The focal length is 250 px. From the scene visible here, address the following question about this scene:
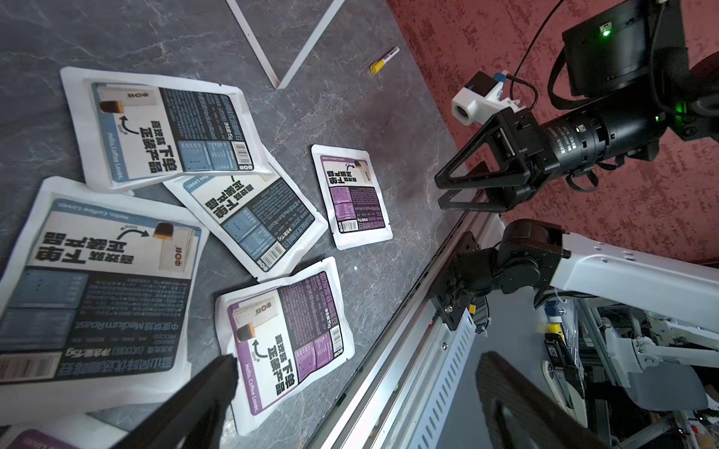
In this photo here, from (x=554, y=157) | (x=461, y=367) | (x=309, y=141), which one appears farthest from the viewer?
(x=461, y=367)

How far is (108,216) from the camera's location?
16.7 cm

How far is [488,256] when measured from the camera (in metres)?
0.38

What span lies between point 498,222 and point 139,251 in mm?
684

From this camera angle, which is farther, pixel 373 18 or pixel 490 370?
pixel 373 18

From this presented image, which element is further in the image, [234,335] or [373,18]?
[373,18]

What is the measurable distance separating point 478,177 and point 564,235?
0.19m

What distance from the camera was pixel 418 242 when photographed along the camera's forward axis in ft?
1.31

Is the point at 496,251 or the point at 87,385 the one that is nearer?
the point at 87,385

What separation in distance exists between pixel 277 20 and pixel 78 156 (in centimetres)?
27.3

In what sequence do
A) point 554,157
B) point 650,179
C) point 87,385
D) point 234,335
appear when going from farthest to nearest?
point 650,179 > point 554,157 > point 234,335 > point 87,385

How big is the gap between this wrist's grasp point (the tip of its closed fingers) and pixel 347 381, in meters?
0.19

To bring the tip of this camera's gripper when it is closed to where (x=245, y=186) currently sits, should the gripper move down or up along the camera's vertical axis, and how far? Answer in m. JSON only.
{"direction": "up", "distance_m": 0.082}

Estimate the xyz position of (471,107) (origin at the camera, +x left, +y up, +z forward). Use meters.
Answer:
(-0.137, 0.130, 0.303)

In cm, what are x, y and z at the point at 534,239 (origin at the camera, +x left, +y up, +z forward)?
(-23.2, -2.0, 33.1)

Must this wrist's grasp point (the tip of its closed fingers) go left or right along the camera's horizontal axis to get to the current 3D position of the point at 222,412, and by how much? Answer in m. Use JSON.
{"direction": "left", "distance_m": 0.046}

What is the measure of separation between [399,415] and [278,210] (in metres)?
0.25

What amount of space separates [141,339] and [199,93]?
189 mm

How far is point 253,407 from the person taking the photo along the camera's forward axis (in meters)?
0.19

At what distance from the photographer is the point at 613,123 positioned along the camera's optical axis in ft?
0.77

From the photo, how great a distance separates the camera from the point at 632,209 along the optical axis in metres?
0.52

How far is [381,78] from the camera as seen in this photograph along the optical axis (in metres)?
0.46

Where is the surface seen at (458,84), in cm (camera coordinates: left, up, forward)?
(-24.4, 31.3, 60.7)

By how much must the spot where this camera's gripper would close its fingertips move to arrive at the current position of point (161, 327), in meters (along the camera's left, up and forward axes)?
(0.129, -0.015, 0.071)

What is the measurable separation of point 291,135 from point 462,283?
1.080ft

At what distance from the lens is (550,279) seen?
0.32 metres

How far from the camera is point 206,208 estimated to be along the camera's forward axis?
0.21 m
